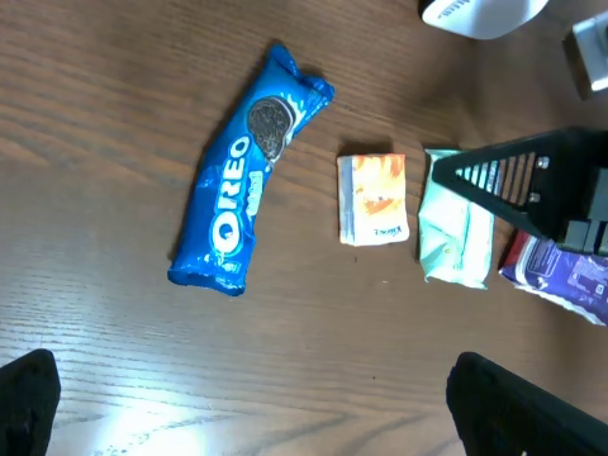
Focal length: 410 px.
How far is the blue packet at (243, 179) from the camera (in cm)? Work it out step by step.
Actual size ≈ 18.5 cm
Edges: (195, 285), (296, 66)
Size in pixels = √((296 - 195)² + (285 - 66)²) = 241 px
Distance = focal length × actual size / size in pixels = 410 × 18.5 / 241 = 31.5 cm
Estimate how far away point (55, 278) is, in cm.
29.8
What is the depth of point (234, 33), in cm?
31.9
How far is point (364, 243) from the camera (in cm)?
34.0
